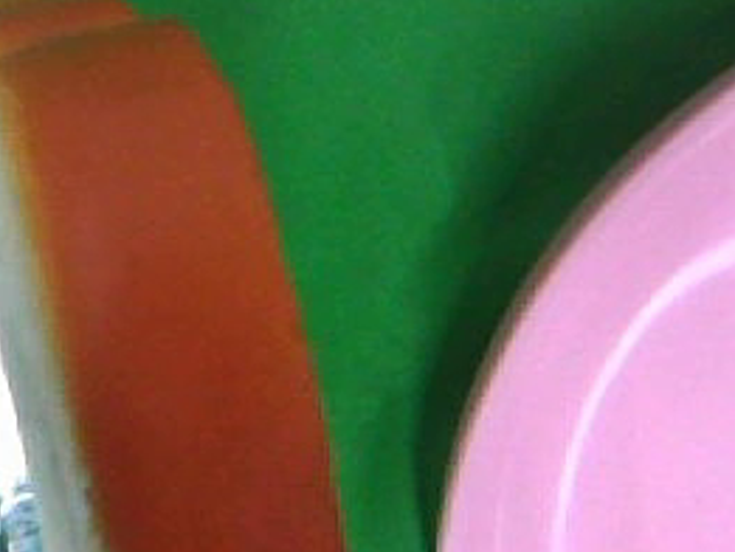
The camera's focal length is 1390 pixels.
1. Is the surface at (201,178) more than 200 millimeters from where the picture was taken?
No.
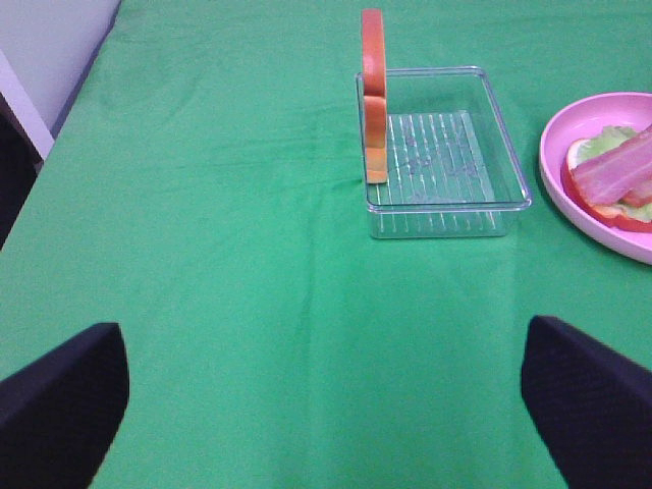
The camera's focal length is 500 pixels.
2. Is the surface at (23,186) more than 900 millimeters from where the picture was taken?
No.
